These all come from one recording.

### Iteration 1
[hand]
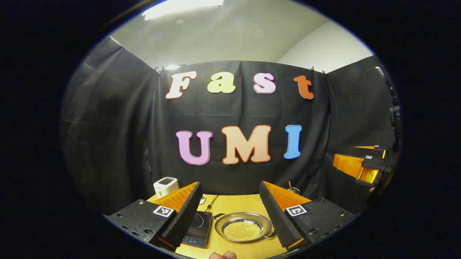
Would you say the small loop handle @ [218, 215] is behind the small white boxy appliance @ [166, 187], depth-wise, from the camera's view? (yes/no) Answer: no
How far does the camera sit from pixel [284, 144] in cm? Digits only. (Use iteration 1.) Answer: 78.2

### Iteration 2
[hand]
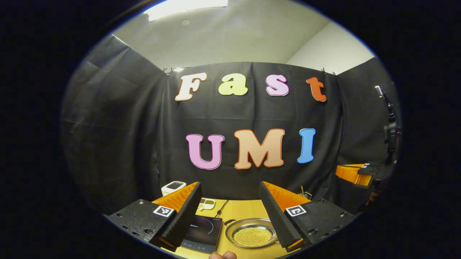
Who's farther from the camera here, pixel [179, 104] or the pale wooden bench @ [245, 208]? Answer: pixel [179, 104]
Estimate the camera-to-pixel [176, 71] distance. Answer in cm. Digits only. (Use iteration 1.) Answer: 89.5
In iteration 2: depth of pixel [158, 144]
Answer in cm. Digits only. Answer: 82.9
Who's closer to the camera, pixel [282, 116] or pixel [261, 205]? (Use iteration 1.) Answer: pixel [261, 205]
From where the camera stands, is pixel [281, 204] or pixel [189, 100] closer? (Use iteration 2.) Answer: pixel [281, 204]
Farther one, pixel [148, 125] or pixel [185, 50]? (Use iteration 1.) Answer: pixel [185, 50]
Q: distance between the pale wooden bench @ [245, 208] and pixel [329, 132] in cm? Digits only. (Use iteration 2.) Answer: 89.9
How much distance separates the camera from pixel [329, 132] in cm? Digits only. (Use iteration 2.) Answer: 66.3
